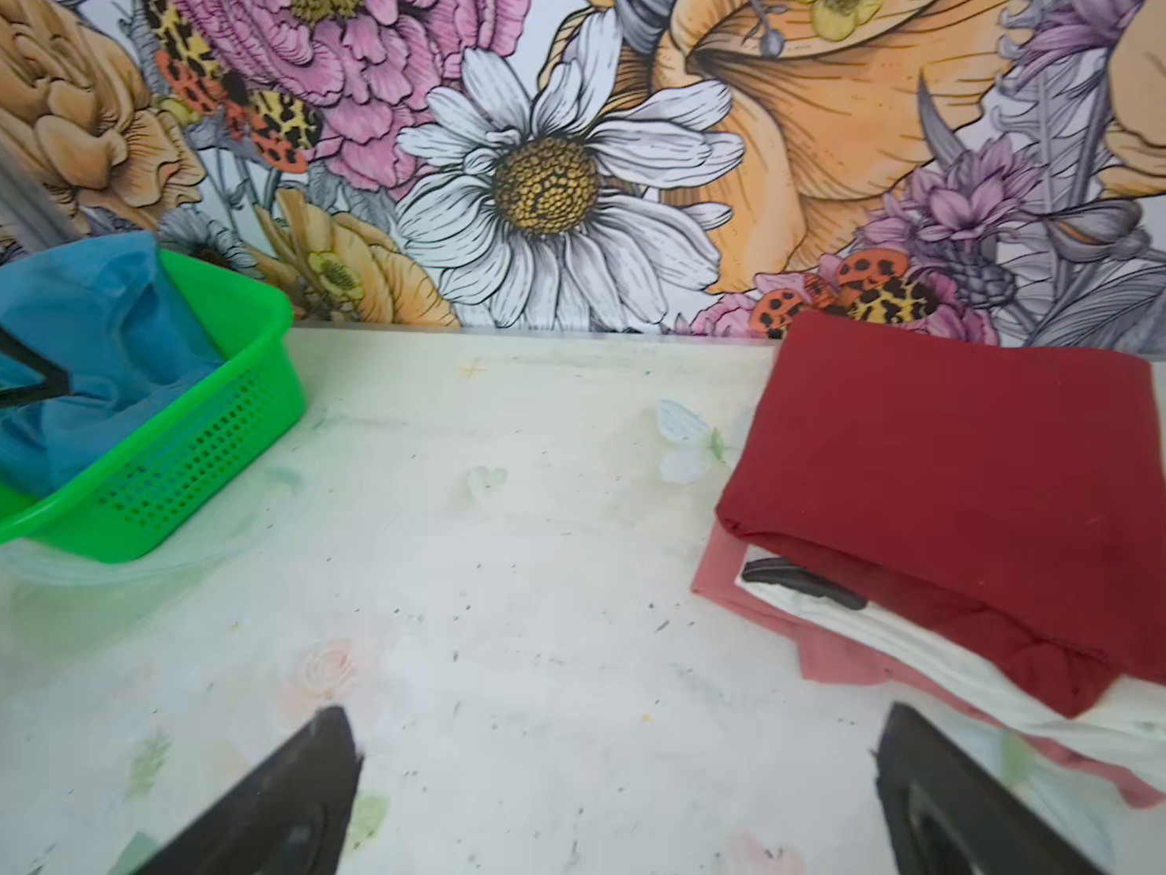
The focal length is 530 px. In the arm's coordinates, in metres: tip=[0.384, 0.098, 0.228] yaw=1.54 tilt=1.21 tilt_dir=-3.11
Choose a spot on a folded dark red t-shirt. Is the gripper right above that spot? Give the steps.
Folded dark red t-shirt: pixel (961, 487)
Spot straight below the gripper: (681, 867)
Error right in the picture ≈ 0.175 m
Error up in the picture ≈ 0.152 m
Picture right, in the arm's axes = (cos(yaw), sin(yaw)) = (cos(1.54), sin(1.54)) = (0.031, 1.000)
Picture up, in the arm's axes = (-sin(yaw), cos(yaw)) = (-1.000, 0.031)
Move = error right * picture right + error up * picture up = 0.175 * (0.031, 1.000) + 0.152 * (-1.000, 0.031) = (-0.147, 0.180) m
Goal = tip + move = (0.384, 0.098) + (-0.147, 0.180) = (0.237, 0.278) m
Distance to move = sqrt((-0.147)^2 + 0.180^2) = 0.232 m
Lined up (within 0.02 m)? 0.232 >= 0.02, so no
